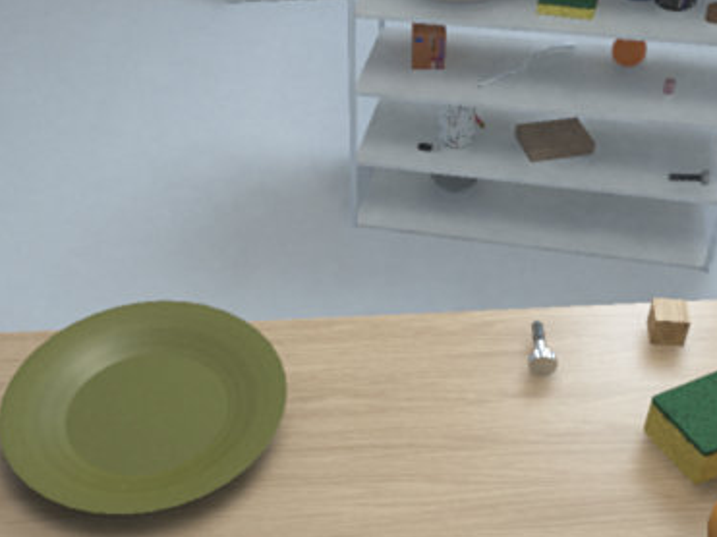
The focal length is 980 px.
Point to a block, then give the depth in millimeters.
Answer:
(667, 321), 831 millimeters

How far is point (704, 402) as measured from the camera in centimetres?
74.5

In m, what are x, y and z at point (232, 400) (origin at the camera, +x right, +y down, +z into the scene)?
(-0.103, 0.108, 0.795)

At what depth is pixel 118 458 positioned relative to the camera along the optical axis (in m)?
0.75

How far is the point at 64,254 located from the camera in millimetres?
2122

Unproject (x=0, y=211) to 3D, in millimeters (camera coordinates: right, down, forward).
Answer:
(-830, -132, 2246)

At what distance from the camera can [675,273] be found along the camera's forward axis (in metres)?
2.05

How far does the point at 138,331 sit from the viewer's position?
850mm

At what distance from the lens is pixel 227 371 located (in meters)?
0.82

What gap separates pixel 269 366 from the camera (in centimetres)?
80.6

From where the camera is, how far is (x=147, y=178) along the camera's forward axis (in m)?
2.34

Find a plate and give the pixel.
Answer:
[142,406]
